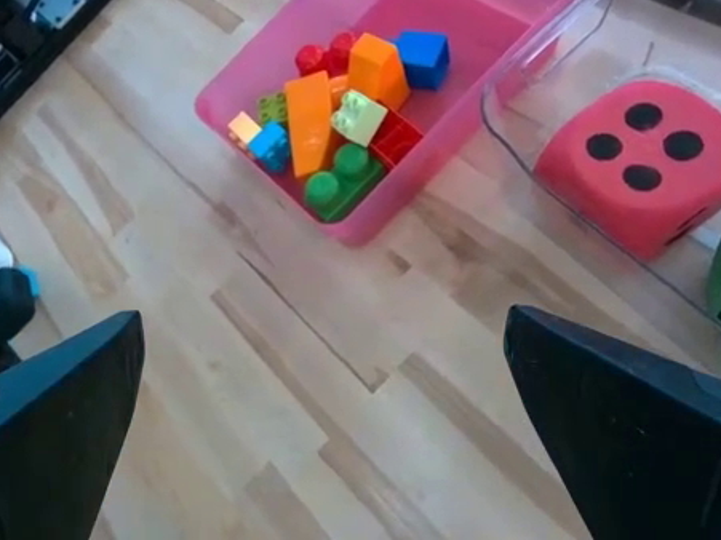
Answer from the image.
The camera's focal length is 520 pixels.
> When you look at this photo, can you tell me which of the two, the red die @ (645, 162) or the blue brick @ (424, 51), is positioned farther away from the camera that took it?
the blue brick
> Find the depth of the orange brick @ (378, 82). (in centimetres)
39.2 cm
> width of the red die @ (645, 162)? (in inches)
3.4 in
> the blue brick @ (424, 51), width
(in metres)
0.039 m
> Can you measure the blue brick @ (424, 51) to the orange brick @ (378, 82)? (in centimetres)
5.1 cm
